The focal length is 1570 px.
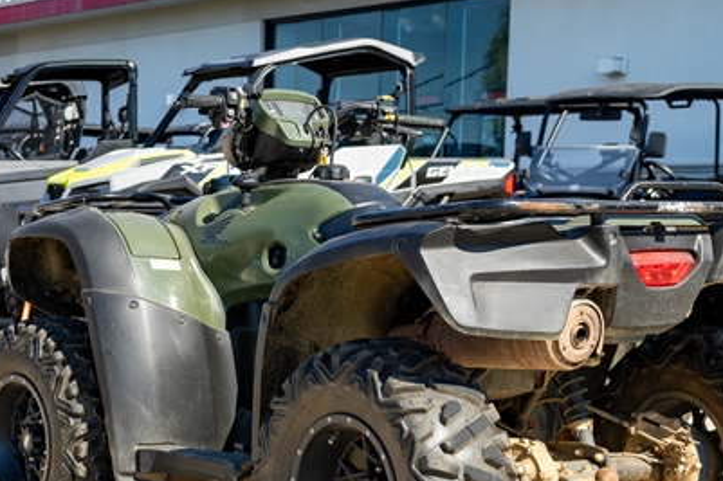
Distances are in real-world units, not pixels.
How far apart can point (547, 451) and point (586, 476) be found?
148 mm

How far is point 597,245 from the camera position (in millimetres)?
3823

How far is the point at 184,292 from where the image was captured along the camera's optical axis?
4851 millimetres

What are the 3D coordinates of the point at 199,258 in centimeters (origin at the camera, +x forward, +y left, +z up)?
(497, 51, -6)

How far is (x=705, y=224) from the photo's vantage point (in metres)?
4.15

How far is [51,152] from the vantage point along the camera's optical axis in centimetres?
1476

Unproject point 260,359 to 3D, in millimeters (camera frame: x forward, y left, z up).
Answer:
(4380, 281, -331)

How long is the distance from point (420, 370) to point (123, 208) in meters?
2.15

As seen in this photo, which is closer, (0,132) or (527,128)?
(0,132)

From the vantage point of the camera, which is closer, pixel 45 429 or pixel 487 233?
pixel 487 233

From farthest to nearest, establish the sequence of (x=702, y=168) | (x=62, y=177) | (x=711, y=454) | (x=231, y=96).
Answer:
(x=702, y=168)
(x=62, y=177)
(x=231, y=96)
(x=711, y=454)

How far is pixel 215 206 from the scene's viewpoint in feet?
16.6

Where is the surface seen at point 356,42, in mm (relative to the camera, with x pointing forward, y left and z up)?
(11789, 39, 1481)

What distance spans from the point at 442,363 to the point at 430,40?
53.2 ft

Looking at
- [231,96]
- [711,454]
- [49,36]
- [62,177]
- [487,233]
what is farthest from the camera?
[49,36]

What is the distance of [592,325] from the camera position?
387cm

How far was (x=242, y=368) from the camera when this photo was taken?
192 inches

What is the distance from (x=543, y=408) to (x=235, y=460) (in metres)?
0.90

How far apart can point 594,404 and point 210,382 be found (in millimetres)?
1172

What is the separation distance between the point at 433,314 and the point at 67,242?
1326mm

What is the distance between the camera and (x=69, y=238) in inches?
193

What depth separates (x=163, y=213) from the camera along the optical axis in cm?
547

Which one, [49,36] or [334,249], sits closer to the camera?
[334,249]
